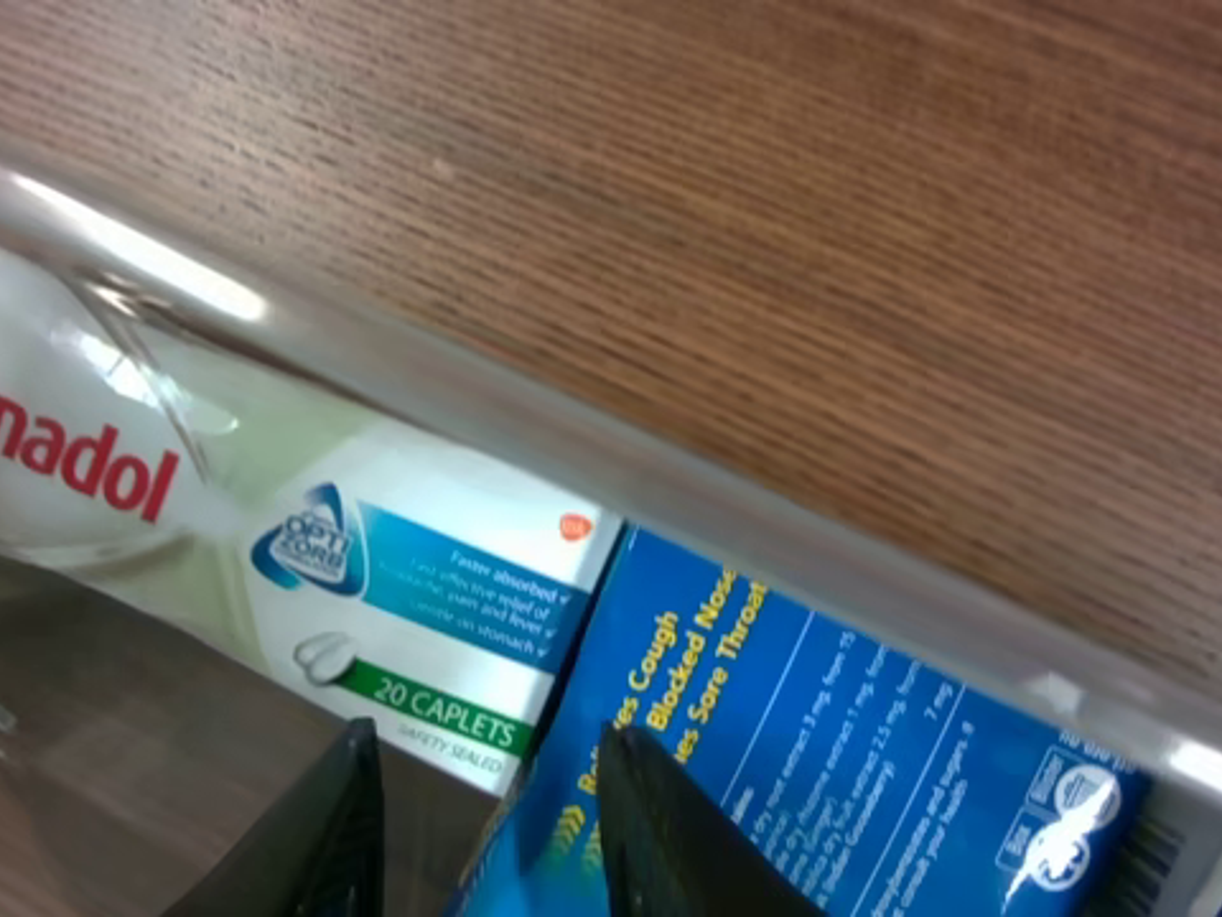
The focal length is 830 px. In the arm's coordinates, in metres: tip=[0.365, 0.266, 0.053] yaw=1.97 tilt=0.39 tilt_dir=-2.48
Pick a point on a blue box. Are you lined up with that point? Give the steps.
Blue box: at (742, 691)
Spot straight below the gripper: (532, 679)
Error right in the image ≈ 0.032 m
Error up in the image ≈ -0.002 m
Image right, in the arm's axes = (cos(yaw), sin(yaw)) = (cos(1.97), sin(1.97)) = (-0.389, 0.921)
Image up, in the arm's axes = (-sin(yaw), cos(yaw)) = (-0.921, -0.389)
Move = error right × image right + error up × image up = 0.032 × (-0.389, 0.921) + (-0.002) × (-0.921, -0.389) = (-0.011, 0.030) m
Goal = tip + move = (0.365, 0.266) + (-0.011, 0.030) = (0.354, 0.296) m
Length of the move = √((-0.011)² + 0.030²) = 0.032 m
Lined up (within 0.02 m)? 0.032 ≥ 0.02, so no
